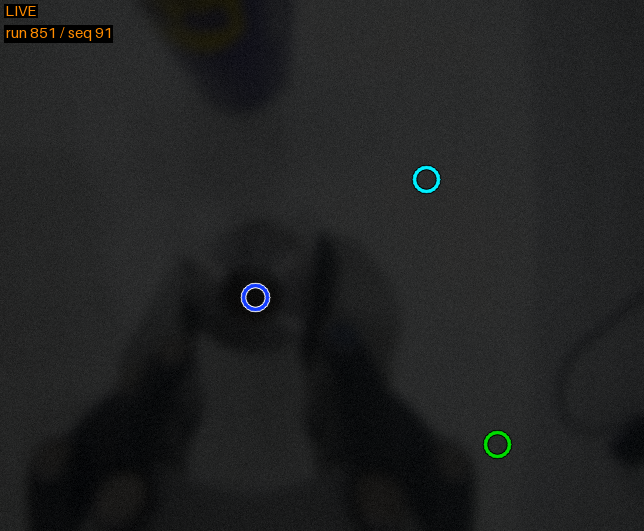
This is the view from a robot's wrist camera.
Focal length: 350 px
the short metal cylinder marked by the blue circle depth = 4.0 inches
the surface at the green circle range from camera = 7.3 inches
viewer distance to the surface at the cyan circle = 6.1 inches
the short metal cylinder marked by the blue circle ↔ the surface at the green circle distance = 6.1 inches
